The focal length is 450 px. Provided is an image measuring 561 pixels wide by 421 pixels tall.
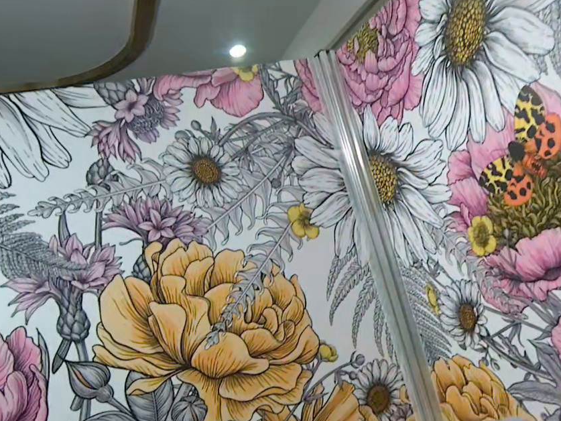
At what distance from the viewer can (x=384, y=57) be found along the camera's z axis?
773 millimetres

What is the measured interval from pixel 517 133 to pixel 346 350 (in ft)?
1.596

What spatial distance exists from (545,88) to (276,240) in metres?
0.497

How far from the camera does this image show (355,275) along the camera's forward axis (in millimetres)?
872

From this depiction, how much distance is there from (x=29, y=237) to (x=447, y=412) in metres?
0.767

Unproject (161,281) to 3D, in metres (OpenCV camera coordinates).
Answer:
(-0.178, 0.108, 0.753)

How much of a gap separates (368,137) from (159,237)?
0.411 meters

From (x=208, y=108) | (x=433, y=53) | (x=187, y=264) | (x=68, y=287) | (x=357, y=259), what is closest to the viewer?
(x=433, y=53)

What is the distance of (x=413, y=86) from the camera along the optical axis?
2.374 feet

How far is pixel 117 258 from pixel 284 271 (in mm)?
265

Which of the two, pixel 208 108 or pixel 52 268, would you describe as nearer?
pixel 52 268

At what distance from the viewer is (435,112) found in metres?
0.690

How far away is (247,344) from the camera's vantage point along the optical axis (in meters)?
0.782

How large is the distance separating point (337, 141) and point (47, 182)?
0.480 meters

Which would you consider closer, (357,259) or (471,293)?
(471,293)

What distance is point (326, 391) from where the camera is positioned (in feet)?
2.678

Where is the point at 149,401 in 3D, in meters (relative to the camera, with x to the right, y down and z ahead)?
(-0.190, 0.272, 0.718)

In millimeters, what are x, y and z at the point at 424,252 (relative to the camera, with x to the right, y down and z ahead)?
(267, 74, 791)

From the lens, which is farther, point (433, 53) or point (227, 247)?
point (227, 247)

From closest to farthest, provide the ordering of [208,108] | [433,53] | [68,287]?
[433,53] → [68,287] → [208,108]

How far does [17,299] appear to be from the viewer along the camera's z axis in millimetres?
689

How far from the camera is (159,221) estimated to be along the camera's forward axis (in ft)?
2.511

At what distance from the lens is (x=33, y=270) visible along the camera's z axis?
70.1 cm
